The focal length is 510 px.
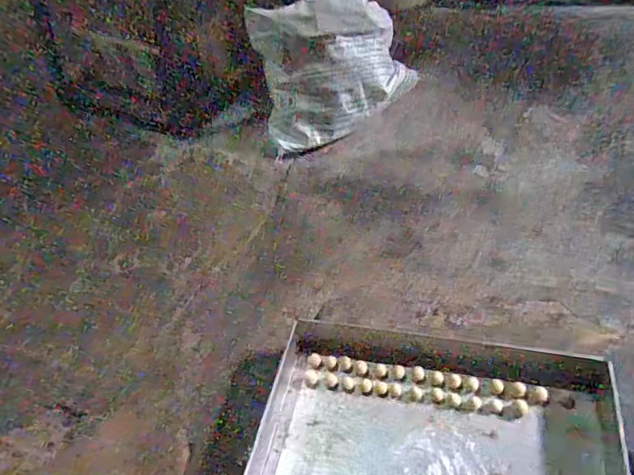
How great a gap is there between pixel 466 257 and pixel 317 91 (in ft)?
1.647

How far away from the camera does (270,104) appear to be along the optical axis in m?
1.179

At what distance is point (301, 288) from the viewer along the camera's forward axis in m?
0.926

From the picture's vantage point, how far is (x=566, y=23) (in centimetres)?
114.0

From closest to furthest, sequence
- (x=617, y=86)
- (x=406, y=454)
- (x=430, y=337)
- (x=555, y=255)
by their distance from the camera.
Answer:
(x=406, y=454)
(x=430, y=337)
(x=555, y=255)
(x=617, y=86)

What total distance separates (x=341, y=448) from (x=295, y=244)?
413 millimetres

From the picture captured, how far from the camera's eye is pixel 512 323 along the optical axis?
815mm

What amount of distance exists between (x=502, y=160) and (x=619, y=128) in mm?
276

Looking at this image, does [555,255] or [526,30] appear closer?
[555,255]

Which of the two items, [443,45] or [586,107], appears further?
[443,45]

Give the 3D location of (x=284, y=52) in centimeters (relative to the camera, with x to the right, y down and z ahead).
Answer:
(-7.1, -40.4, 113.5)

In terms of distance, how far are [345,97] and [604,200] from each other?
57.5 cm

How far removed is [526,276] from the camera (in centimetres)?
89.1

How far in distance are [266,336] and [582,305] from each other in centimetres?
52.9

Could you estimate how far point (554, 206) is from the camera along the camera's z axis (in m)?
0.993

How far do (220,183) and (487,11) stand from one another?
2.426ft

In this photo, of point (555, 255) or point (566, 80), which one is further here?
point (566, 80)

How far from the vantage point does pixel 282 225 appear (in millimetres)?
1034

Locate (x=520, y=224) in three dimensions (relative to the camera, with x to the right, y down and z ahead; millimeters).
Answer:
(388, -25, 968)

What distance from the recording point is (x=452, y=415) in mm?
714

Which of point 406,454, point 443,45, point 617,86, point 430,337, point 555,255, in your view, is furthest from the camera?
point 443,45

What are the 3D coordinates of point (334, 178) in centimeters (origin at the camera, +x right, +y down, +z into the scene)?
(3.8, -12.8, 112.1)

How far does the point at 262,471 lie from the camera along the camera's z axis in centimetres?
68.8
